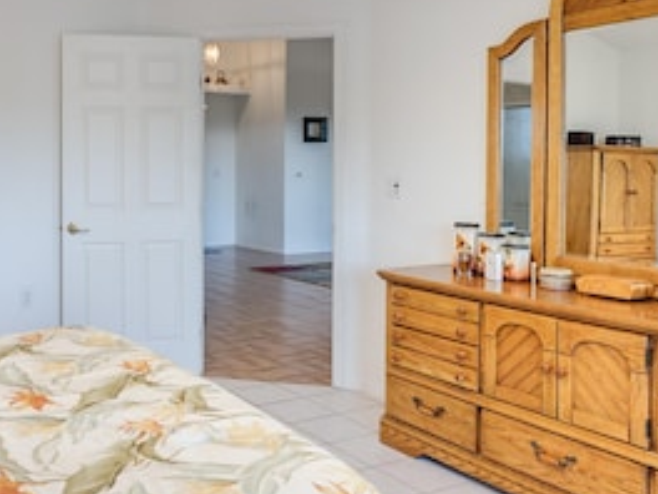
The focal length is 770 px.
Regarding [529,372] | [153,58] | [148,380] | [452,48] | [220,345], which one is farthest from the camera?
[220,345]

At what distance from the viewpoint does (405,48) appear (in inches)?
155

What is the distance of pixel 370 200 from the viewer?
166 inches

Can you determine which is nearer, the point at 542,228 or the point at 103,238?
the point at 542,228

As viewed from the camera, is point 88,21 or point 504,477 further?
point 88,21

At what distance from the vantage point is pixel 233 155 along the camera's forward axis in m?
10.5

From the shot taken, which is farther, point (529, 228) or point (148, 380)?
point (529, 228)

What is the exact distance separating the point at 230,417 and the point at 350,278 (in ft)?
8.68

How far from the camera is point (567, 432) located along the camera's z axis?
286 cm

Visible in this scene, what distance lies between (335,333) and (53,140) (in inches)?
79.0

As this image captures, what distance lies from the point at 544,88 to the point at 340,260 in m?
1.50

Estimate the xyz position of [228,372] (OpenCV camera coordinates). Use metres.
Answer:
(-0.63, 0.75, 4.67)

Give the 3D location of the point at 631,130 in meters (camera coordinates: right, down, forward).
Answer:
(1.10, -0.45, 3.05)

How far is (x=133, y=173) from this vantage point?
4425 mm

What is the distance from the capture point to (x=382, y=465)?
3357mm

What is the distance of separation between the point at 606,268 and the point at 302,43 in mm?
7170

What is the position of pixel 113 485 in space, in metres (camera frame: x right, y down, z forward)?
(-0.38, 0.42, 1.35)

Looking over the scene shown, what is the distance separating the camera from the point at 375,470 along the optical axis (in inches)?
130

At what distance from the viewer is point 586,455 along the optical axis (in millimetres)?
2806

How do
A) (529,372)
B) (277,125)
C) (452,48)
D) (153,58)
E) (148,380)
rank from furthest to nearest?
(277,125) > (153,58) > (452,48) > (529,372) > (148,380)

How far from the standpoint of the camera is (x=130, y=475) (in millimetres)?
1391

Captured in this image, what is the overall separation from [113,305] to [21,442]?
3008 mm

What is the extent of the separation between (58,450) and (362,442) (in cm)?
225
